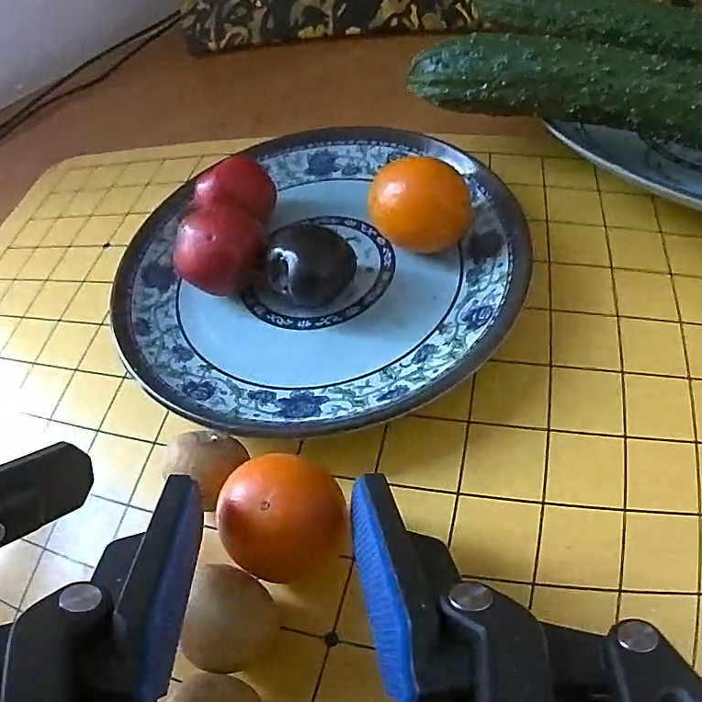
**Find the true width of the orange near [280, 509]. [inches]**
1.2 inches

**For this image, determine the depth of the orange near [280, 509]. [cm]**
11.8 centimeters

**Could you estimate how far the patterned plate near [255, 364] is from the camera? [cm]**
18.0 centimeters

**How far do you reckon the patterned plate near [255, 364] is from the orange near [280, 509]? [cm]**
6.9 centimeters

